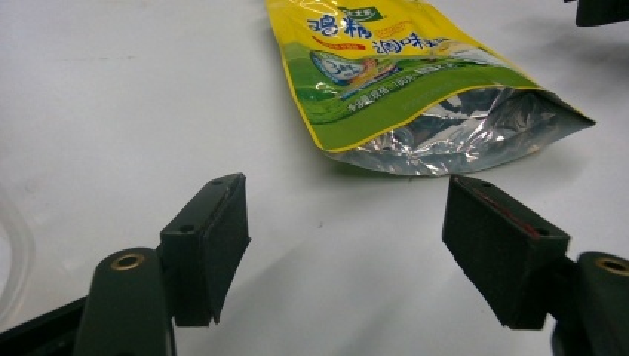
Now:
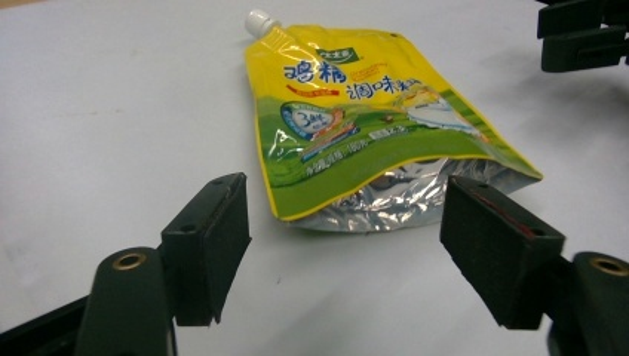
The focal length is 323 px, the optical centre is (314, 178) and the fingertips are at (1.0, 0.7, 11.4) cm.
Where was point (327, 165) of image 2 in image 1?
[371, 100]
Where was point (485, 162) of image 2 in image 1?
[533, 104]
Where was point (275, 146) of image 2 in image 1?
[308, 88]
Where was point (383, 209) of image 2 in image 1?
[426, 156]
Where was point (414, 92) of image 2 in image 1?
[446, 46]
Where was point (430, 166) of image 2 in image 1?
[481, 104]
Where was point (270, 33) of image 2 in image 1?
out of view
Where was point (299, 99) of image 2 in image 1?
[326, 50]
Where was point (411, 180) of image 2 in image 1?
[460, 121]
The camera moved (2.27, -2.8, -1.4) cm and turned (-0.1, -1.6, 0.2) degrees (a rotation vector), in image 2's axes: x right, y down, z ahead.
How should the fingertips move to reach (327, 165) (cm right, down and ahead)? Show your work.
Same point in image 1: (371, 100)
Lens distortion: small
Without the rotation = (371, 100) rotated by (0.1, 1.6, -0.2) degrees = (380, 99)
Parallax in y = 99 - 165 = -66 px
Pixels from centre = 99 - 178 = -79 px
Depth = (focal length · move down - pixels from centre · move ahead) / parallax = (323 · (-2.8) - (-79) · (-1.4)) / (-66) = (-904.4 - 110.6) / (-66) = -1015 / (-66) = 15.4 cm
Right of the camera = (x - centre x) · depth / focal length = (327 - 314) · 15.4 / 323 = 0.6 cm
Down from the camera = (y - centre y) · depth / focal length = (165 - 178) · 15.4 / 323 = -0.6 cm
From the fingertips = (right, down, depth) - fingertips = (0.6, -0.6, 15.4) - (1.0, 0.7, 11.4) = (-0.4, -1.3, 4.0) cm
If I closed now, would that point be between the fingertips? no
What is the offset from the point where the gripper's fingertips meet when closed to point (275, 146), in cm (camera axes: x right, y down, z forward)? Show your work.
Same point in image 1: (308, 88)
Lens distortion: small
Without the rotation = (308, 88) rotated by (0.1, 1.6, -0.2) degrees = (317, 87)
Parallax in y = 87 - 146 = -59 px
Pixels from centre = 87 - 178 = -91 px
Depth = (focal length · move down - pixels from centre · move ahead) / parallax = (323 · (-2.8) - (-91) · (-1.4)) / (-59) = (-904.4 - 127.4) / (-59) = -1031.8 / (-59) = 17.5 cm
Right of the camera = (x - centre x) · depth / focal length = (275 - 314) · 17.5 / 323 = -2.1 cm
Down from the camera = (y - centre y) · depth / focal length = (146 - 178) · 17.5 / 323 = -1.7 cm
From the fingertips = (right, down, depth) - fingertips = (-2.1, -1.7, 17.5) - (1.0, 0.7, 11.4) = (-3.1, -2.4, 6.1) cm
If I closed now, would that point be between the fingertips? no
